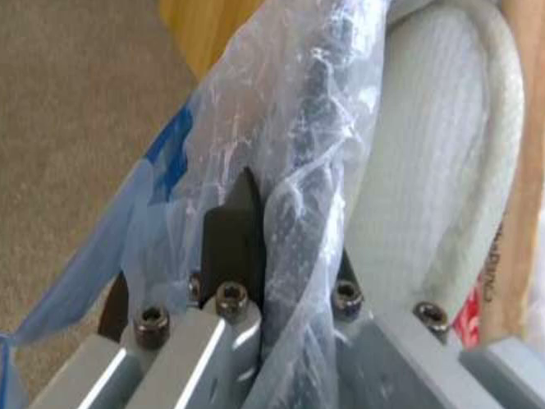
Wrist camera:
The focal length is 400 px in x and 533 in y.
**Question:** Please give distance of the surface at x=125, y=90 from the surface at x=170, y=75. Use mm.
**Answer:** As the crow flies, the surface at x=125, y=90 to the surface at x=170, y=75 is 90mm.

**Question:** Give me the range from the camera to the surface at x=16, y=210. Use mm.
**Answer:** The camera sees the surface at x=16, y=210 at a depth of 464mm.

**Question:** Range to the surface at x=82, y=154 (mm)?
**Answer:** The surface at x=82, y=154 is at a depth of 544mm.

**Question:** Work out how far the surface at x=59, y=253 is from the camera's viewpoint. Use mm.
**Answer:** Seen from the camera, the surface at x=59, y=253 lies at a depth of 462mm.

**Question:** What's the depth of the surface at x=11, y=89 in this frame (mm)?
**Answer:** The camera sees the surface at x=11, y=89 at a depth of 545mm.

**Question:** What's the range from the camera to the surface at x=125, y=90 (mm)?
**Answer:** Looking through the camera, the surface at x=125, y=90 is about 637mm away.

